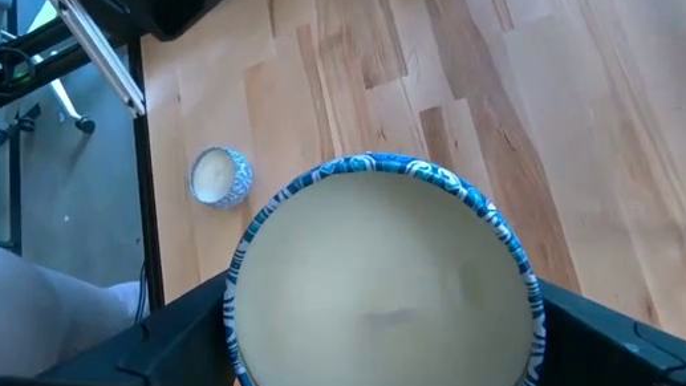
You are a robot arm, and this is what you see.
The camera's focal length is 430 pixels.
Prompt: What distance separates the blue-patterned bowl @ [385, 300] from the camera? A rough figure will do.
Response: 89 millimetres

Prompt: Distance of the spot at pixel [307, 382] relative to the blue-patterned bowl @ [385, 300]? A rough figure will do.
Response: 24 millimetres

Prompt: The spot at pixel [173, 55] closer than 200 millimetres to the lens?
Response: no

